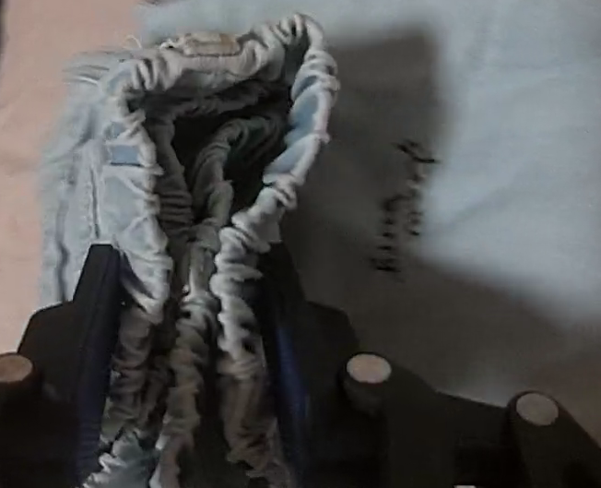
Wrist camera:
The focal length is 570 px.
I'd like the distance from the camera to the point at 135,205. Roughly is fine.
4 inches
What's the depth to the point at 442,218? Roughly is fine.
5 inches
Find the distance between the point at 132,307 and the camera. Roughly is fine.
4 inches
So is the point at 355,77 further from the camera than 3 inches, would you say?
Yes
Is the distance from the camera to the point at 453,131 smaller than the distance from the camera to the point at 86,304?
No
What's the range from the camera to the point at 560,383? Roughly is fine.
5 inches
